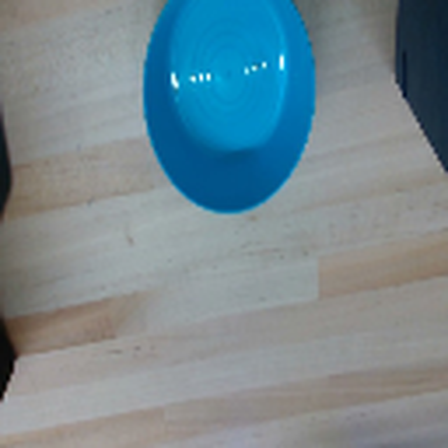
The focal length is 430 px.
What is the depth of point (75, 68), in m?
0.335
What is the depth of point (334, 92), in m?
0.342
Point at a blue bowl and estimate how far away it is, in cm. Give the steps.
Position in the image: (232, 85)
Endpoints: (145, 106), (313, 106)
Size in the image = 313 − 145 = 168 px
Real size ≈ 12.6 cm
Distance = focal length × real size ÷ size in the image = 430 × 12.6 ÷ 168 = 32.2 cm
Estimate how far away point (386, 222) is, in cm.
37.9
